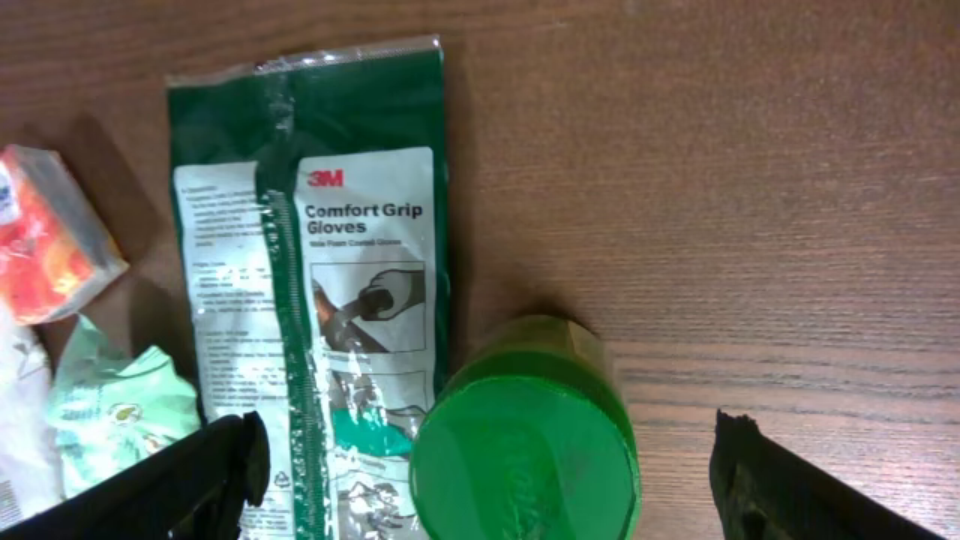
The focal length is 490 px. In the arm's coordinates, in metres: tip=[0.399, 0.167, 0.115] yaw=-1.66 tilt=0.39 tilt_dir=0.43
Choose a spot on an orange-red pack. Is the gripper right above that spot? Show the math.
Orange-red pack: at (62, 263)
Spot straight below the gripper: (504, 382)
Gap right in the image ≈ -0.221 m
Gap up in the image ≈ 0.024 m
Image right, in the arm's axes = (cos(yaw), sin(yaw)) = (cos(-1.66), sin(-1.66)) = (-0.089, -0.996)
Image up, in the arm's axes = (-sin(yaw), cos(yaw)) = (0.996, -0.089)
Move = gap right × image right + gap up × image up = -0.221 × (-0.089, -0.996) + 0.024 × (0.996, -0.089) = (0.044, 0.218) m
New position = tip + move = (0.399, 0.167) + (0.044, 0.218) = (0.443, 0.385) m
Distance to move = √(0.044² + 0.218²) = 0.222 m
Lined up (within 0.02 m)? 0.222 ≥ 0.02, so no
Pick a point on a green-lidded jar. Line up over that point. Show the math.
Green-lidded jar: at (525, 467)
Spot straight below the gripper: (504, 382)
Gap right in the image ≈ 0.006 m
Gap up in the image ≈ -0.024 m
Image right, in the arm's axes = (cos(yaw), sin(yaw)) = (cos(-1.66), sin(-1.66)) = (-0.089, -0.996)
Image up, in the arm's axes = (-sin(yaw), cos(yaw)) = (0.996, -0.089)
Move = gap right × image right + gap up × image up = 0.006 × (-0.089, -0.996) + (-0.024) × (0.996, -0.089) = (-0.024, -0.004) m
New position = tip + move = (0.399, 0.167) + (-0.024, -0.004) = (0.375, 0.163) m
Distance to move = √((-0.024)² + (-0.004)²) = 0.024 m
Already lined up (within 0.02 m)? 0.024 ≥ 0.02, so no
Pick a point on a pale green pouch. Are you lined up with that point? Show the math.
Pale green pouch: at (122, 405)
Spot straight below the gripper: (504, 382)
Gap right in the image ≈ -0.172 m
Gap up in the image ≈ -0.035 m
Image right, in the arm's axes = (cos(yaw), sin(yaw)) = (cos(-1.66), sin(-1.66)) = (-0.089, -0.996)
Image up, in the arm's axes = (-sin(yaw), cos(yaw)) = (0.996, -0.089)
Move = gap right × image right + gap up × image up = -0.172 × (-0.089, -0.996) + (-0.035) × (0.996, -0.089) = (-0.020, 0.174) m
New position = tip + move = (0.399, 0.167) + (-0.020, 0.174) = (0.379, 0.341) m
Distance to move = √((-0.020)² + 0.174²) = 0.175 m
Lined up (within 0.02 m)? 0.175 ≥ 0.02, so no
